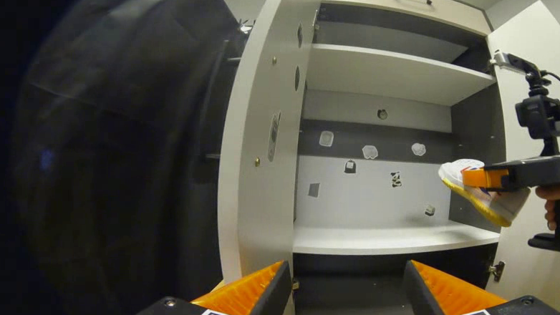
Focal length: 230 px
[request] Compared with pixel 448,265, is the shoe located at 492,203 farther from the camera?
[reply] No.
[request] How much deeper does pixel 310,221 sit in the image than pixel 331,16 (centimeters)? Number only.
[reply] 13.2
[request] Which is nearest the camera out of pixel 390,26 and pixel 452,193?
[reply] pixel 390,26
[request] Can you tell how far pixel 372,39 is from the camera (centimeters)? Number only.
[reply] 53.6
